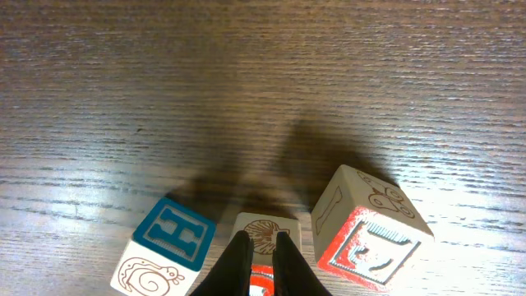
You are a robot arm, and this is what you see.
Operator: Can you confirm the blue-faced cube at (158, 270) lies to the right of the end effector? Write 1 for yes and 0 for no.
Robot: 0
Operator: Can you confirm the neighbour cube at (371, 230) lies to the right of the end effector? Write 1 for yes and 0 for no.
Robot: 1
